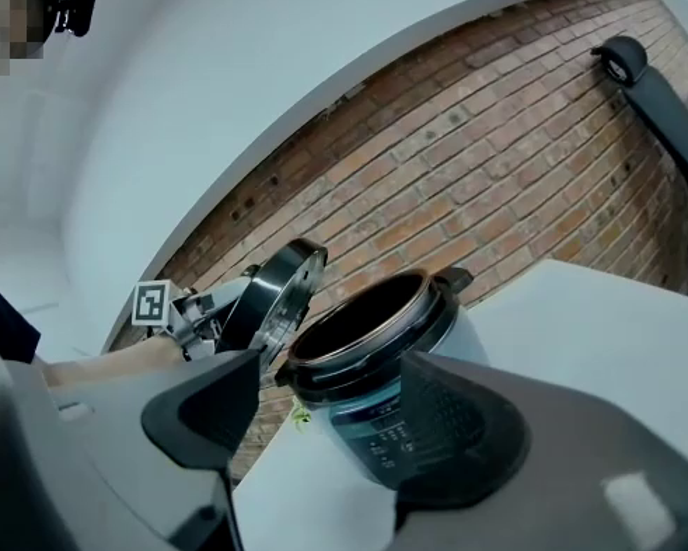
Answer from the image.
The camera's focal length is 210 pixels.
> does point 203,84 sit closer to the lens than point 195,351 does
(Y/N)
N
> Depth of point 280,96 from the viewer, in centimeters? Digits only.
40.4
> I'm trying to tell which is farther from the camera, point 131,296 or point 335,146.
point 131,296
> How far from point 335,146 is point 131,296, in centimeters? Digits only.
115.3
